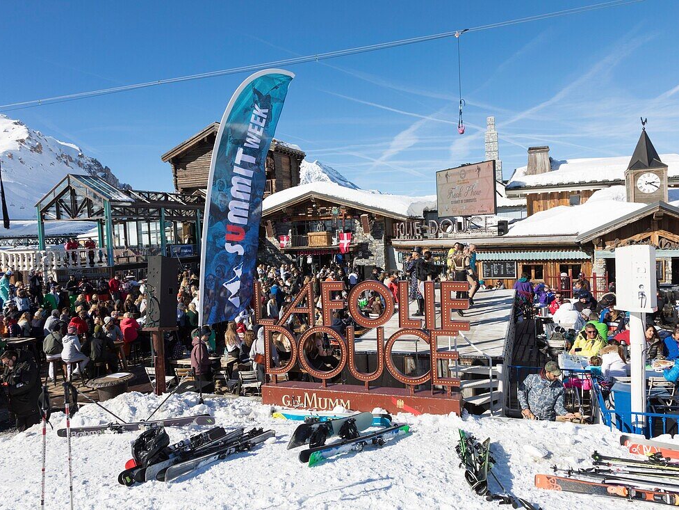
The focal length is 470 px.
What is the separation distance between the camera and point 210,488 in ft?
16.7

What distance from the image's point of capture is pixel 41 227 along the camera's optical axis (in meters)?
21.1

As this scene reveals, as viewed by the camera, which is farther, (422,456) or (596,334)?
(596,334)

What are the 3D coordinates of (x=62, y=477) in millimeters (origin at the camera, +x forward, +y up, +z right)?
(5547, -2585, -3221)

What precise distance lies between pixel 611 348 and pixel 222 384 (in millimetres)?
7648

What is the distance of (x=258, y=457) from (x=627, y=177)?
2431cm

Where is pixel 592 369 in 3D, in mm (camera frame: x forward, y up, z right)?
(8329, -2049, 4550)

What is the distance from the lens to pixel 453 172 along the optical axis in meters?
24.0

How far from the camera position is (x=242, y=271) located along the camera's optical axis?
30.7ft

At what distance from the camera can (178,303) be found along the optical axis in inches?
535

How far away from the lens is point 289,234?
2792 cm

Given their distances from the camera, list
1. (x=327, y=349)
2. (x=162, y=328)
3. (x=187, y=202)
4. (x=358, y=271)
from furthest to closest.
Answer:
(x=187, y=202)
(x=358, y=271)
(x=327, y=349)
(x=162, y=328)

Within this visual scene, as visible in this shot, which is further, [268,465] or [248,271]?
[248,271]

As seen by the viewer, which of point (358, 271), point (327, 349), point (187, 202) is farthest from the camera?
point (187, 202)

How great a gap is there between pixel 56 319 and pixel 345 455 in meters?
8.97

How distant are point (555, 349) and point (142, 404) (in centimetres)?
924

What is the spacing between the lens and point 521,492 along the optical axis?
186 inches

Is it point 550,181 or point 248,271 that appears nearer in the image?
point 248,271

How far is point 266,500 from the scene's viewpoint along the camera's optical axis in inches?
188

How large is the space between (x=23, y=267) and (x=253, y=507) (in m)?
18.3

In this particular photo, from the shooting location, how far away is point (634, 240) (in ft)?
57.8

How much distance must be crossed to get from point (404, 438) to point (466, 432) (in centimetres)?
81

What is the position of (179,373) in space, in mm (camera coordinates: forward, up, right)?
(9375, -2336, -3157)
